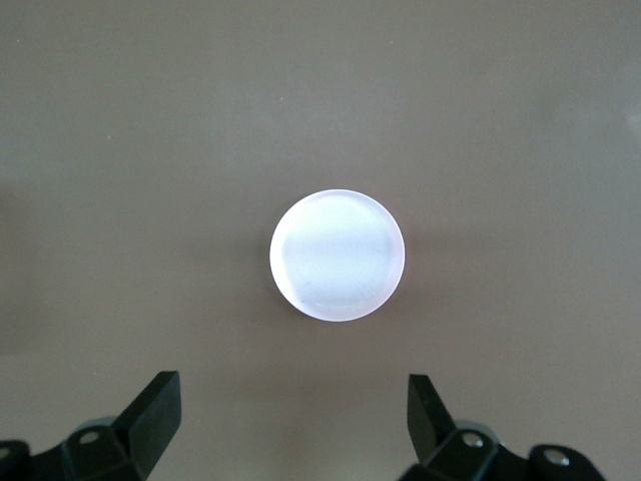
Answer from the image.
The surface at <207, 135> appears at a camera distance of 522 mm.
The surface at <198, 331> appears at a camera distance of 566 mm.
Seen from the camera, the surface at <501, 437> lies at a depth of 590 mm.
